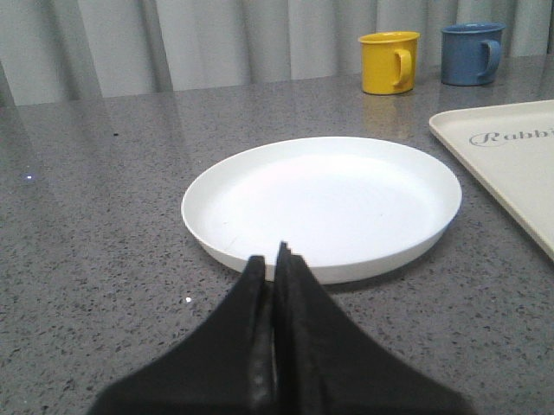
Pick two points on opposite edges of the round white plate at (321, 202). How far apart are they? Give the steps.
True span ≈ 16.7 cm
Edge pixels: (181, 210), (458, 210)
Span in the image = 458 − 181 = 277 px
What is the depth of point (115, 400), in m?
0.05
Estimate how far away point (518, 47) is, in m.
0.67
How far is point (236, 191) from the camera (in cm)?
33.1
